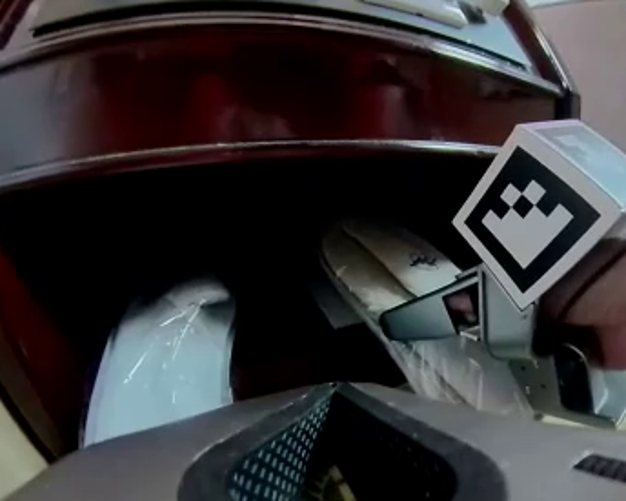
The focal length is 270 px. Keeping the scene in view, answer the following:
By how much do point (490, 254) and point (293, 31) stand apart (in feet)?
0.51

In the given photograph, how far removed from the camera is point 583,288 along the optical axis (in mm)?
95

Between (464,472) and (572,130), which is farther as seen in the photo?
(572,130)

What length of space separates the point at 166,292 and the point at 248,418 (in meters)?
0.17

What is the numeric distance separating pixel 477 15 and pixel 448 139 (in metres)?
0.14

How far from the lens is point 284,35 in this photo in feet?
0.39

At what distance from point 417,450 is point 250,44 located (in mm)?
177

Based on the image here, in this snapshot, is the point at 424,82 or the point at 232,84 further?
the point at 424,82

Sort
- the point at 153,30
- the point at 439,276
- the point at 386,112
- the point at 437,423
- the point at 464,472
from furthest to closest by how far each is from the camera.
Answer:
the point at 439,276, the point at 386,112, the point at 153,30, the point at 437,423, the point at 464,472

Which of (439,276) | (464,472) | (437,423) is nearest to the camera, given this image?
(464,472)

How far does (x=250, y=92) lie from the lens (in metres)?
0.12

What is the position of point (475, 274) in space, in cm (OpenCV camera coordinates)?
(10.0, 1.5, 15.3)

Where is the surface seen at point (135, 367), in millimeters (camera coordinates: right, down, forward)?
(-114, 75, 155)

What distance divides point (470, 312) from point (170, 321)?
21.4cm

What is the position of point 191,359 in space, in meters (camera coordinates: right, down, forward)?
(-0.084, 0.076, 0.177)

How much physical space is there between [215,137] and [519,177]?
0.15m

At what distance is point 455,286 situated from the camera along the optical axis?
0.548 feet

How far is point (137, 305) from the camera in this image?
8.00 inches

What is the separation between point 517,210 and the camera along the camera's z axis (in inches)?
4.44

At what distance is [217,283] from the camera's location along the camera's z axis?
24.7cm

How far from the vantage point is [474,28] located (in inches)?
6.38

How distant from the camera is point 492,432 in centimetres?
6.4

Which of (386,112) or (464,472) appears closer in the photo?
(464,472)
